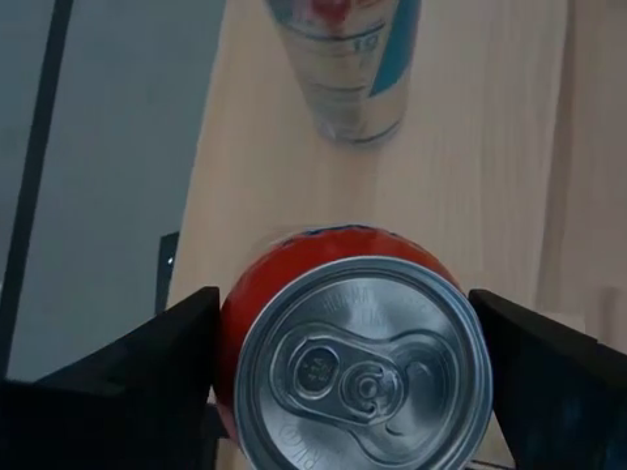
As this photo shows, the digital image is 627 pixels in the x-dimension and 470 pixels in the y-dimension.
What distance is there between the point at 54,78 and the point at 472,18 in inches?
63.73

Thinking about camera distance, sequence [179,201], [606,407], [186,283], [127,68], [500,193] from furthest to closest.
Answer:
[127,68]
[179,201]
[186,283]
[500,193]
[606,407]

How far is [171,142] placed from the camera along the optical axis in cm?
134.1

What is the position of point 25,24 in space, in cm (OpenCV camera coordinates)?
(-102.4, -75.0, 150.2)

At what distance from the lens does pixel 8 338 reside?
4.446 ft

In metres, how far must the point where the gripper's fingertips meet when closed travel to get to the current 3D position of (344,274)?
0.023

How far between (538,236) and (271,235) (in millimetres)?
140

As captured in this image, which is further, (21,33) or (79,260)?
(21,33)

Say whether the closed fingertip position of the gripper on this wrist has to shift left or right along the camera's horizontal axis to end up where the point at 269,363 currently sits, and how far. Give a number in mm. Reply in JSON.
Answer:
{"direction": "left", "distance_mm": 20}

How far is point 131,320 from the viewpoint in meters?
1.291

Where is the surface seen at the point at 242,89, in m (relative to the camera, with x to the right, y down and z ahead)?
(-0.042, -0.086, 0.250)

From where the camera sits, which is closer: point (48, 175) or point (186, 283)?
point (186, 283)

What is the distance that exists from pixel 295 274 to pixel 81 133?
1.561 metres

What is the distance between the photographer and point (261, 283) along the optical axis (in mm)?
93

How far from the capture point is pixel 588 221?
1.133 feet

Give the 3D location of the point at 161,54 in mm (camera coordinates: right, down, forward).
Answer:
(-500, -594, 1390)

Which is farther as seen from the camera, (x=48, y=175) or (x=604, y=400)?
(x=48, y=175)

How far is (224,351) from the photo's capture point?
0.091 metres

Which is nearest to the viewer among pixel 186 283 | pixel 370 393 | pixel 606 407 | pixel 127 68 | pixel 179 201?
pixel 606 407

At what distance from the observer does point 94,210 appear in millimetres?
1360

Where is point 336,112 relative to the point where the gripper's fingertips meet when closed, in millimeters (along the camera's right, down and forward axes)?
(-1, -73, 75)

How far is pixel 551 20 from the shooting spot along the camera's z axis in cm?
22.6

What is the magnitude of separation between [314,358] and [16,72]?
184.1cm

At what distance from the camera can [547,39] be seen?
0.225m

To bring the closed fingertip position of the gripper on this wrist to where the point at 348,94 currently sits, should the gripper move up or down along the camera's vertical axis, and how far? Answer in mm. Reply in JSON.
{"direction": "up", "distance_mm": 75}

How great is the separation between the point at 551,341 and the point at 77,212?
1.530 m

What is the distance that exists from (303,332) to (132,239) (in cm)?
135.9
